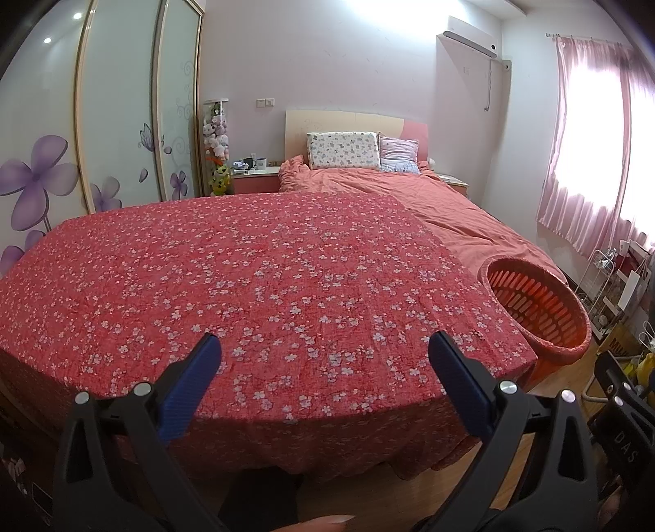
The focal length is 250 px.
Could you estimate how much farther pixel (132, 164) is from the camera than the red floral cloth at pixel (254, 278)?
73.1 cm
Estimate depth: pixel (409, 157).
221.5 cm
Where along the depth axis is pixel (499, 116), counting from the camera?
219.5 cm
distance camera pixel (469, 244)
102.7 cm
Tell me the distance from the viewpoint to pixel (333, 337).
24.8 cm
